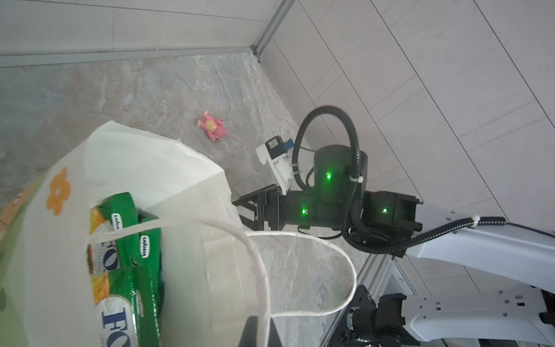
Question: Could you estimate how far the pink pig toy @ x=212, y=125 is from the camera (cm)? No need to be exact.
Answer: Around 50 centimetres.

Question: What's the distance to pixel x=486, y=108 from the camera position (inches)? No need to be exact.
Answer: Around 22 inches.

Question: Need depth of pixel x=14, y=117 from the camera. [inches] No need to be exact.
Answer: Around 12 inches.

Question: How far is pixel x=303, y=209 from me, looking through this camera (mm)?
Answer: Around 378 millimetres.

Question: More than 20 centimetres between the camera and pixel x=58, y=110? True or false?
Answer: True.

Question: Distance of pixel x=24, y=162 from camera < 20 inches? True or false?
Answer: True.

